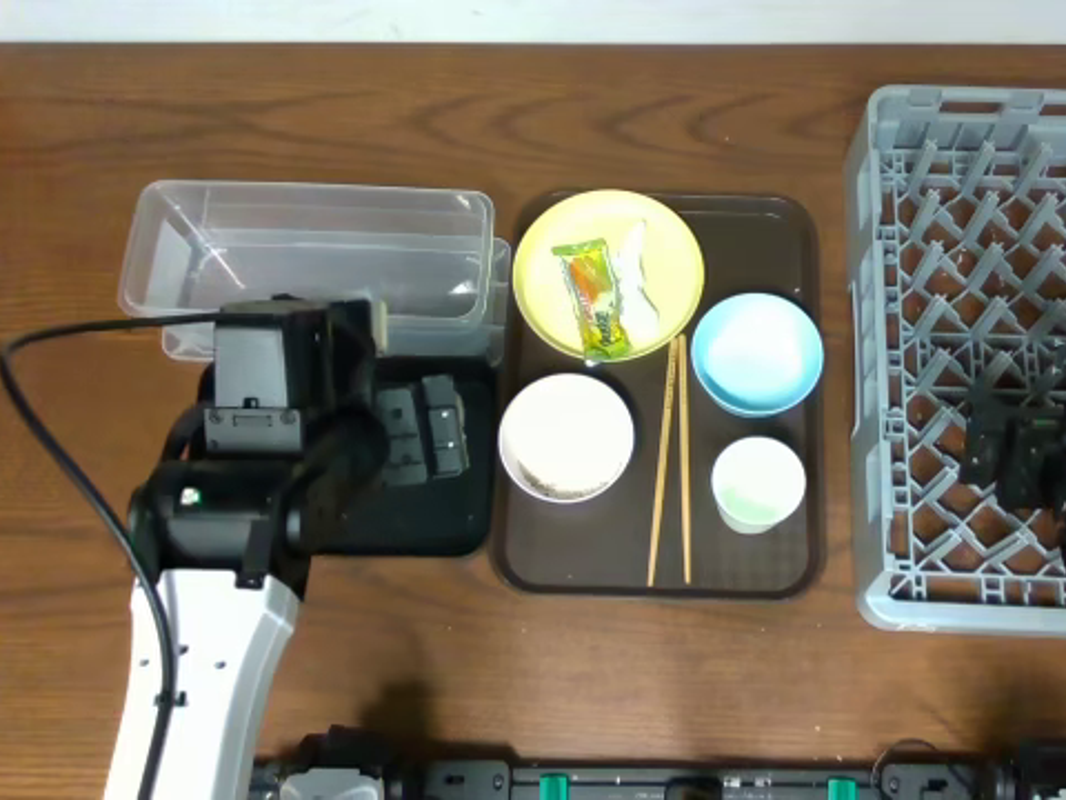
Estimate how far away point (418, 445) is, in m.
0.65
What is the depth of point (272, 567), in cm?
47.6
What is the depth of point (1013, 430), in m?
0.66
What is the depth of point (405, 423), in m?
0.65
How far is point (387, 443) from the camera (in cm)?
65.4
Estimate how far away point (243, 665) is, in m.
0.46
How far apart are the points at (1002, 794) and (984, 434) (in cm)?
24.8
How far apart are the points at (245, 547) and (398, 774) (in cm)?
29.8
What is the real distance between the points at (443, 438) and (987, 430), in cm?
36.4
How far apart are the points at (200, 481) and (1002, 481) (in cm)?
49.6
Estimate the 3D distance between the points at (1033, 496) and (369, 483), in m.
0.44
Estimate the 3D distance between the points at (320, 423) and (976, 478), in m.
0.44
